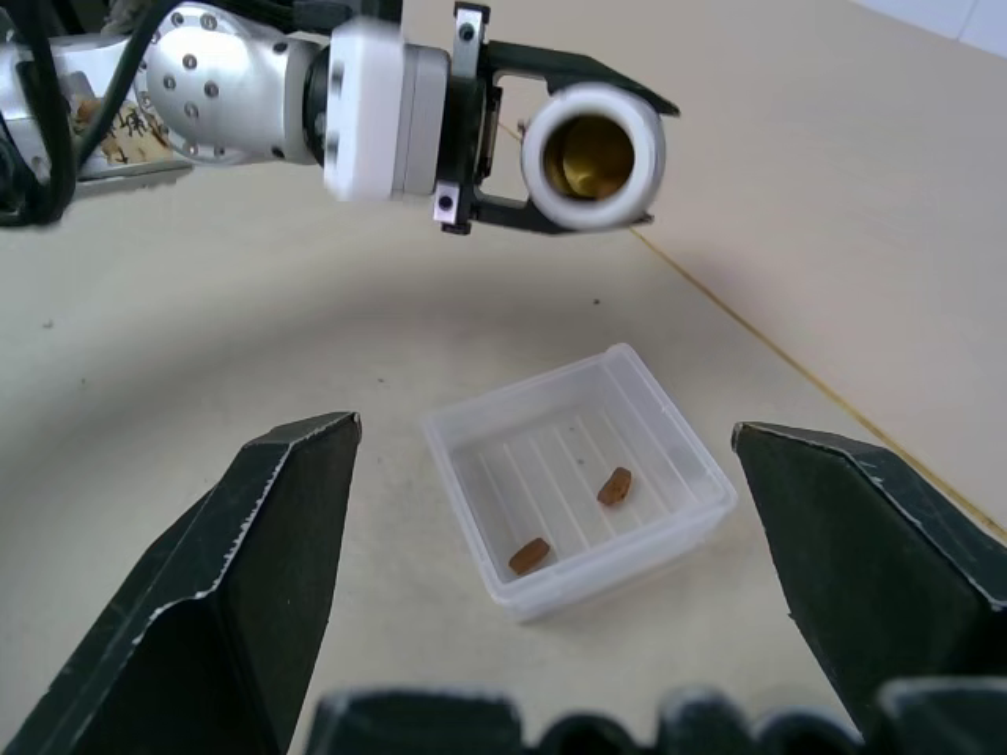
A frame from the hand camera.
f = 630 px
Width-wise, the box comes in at 11 cm.
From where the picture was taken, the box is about 30 cm away.
